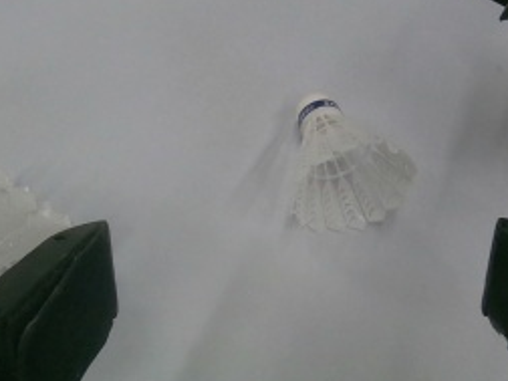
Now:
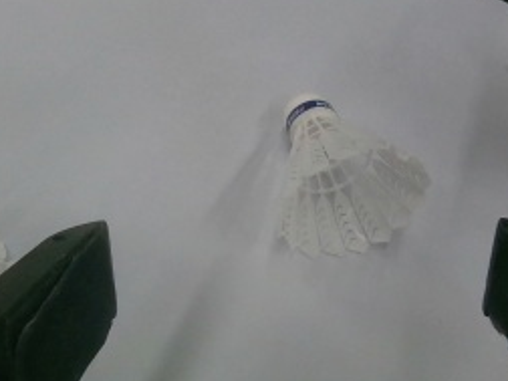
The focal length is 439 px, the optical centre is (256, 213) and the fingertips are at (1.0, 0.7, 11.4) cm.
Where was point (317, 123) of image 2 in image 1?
[324, 120]
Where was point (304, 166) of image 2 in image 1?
[312, 156]
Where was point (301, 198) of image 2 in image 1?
[310, 183]
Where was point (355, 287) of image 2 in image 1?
[354, 258]
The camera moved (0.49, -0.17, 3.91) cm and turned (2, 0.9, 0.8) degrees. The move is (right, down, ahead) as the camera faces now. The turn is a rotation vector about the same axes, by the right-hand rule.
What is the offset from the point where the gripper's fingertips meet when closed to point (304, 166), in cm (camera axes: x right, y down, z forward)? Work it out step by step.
Match in image 1: (312, 156)
Lens distortion: small
Corrected for the turn = (312, 156) rotated by (-2, -0.9, -0.8) degrees = (304, 171)
Disparity in y = 171 - 166 = 5 px, too small to triangulate
Depth by eye ~ 20.2 cm
Right of the camera = (x - centre x) * depth / focal length = (304 - 256) * 20.2 / 439 = 2.2 cm
Down from the camera = (y - centre y) * depth / focal length = (166 - 213) * 20.2 / 439 = -2.2 cm
From the fingertips = (right, down, depth) - fingertips = (2.2, -2.2, 20.2) - (1.0, 0.7, 11.4) = (1.2, -2.9, 8.8) cm
If I closed now, would that point be between the fingertips? no
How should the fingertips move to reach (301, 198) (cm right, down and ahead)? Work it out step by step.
Match in image 1: (310, 183)
Lens distortion: small
Corrected for the turn = (310, 183) rotated by (-2, -0.9, -0.8) degrees = (303, 198)
Disparity in x = 303 - 301 = 2 px, too small to triangulate
Depth by eye ~ 21.2 cm
Right of the camera = (x - centre x) * depth / focal length = (301 - 256) * 21.2 / 439 = 2.2 cm
Down from the camera = (y - centre y) * depth / focal length = (198 - 213) * 21.2 / 439 = -0.7 cm
From the fingertips = (right, down, depth) - fingertips = (2.2, -0.7, 21.2) - (1.0, 0.7, 11.4) = (1.2, -1.4, 9.8) cm
If I closed now, would that point be between the fingertips? no
